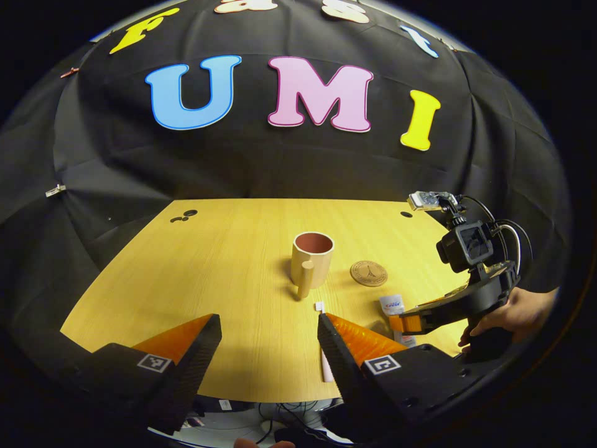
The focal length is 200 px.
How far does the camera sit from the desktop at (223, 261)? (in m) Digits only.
0.434

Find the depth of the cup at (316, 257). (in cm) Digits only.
34.5

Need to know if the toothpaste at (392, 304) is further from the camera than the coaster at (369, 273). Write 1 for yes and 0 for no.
0

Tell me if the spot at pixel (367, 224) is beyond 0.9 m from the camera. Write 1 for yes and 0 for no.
0

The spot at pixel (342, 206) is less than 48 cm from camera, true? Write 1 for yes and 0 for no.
0

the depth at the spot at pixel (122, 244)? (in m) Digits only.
0.516

